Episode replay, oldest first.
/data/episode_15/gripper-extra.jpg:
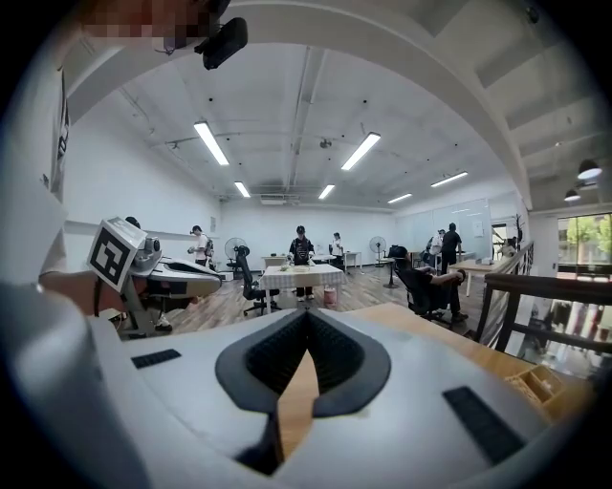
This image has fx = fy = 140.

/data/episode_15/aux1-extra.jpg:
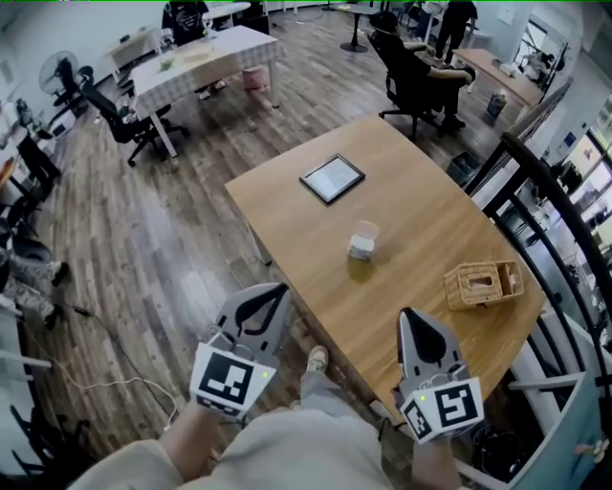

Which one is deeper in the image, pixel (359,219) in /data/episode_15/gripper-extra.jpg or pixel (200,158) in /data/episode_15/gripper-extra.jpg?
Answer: Pixel (359,219) in /data/episode_15/gripper-extra.jpg
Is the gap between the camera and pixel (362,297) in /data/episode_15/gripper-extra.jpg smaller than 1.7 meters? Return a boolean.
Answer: False
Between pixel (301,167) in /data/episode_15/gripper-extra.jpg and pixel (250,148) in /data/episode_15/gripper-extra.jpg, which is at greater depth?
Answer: Pixel (301,167) in /data/episode_15/gripper-extra.jpg
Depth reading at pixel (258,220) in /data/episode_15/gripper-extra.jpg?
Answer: 5.99 meters
